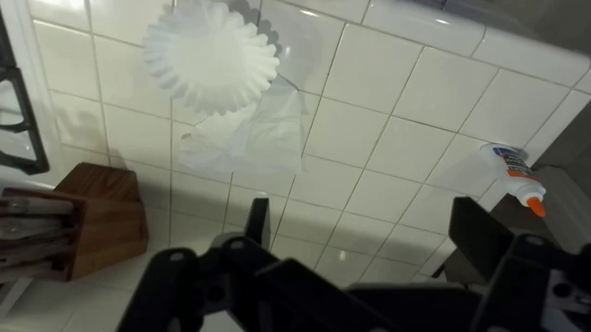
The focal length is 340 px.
Which of these two is further from the camera: the crumpled thin sheet at pixel (259,138), the spot at (203,100)?
The crumpled thin sheet at pixel (259,138)

depth of the wooden knife block at pixel (111,212)
Roughly is fine.
56 centimetres

How far off is the wooden knife block at pixel (111,212) from the crumpled thin sheet at pixel (259,138)? Roughly is fine.
27 centimetres

How far away does the spot at (5,120) sit from the point where this was shot? Roughly is fine.
59 centimetres

What's the camera depth reading for the spot at (50,116)? Roughly is fine.
57 centimetres

Is the spot at (333,221) nearer to the camera than the spot at (340,154), or the other way round?
The spot at (340,154)

What is the distance between the spot at (403,185) and the spot at (203,100), measured point to point? Roughly is fine.
37 centimetres

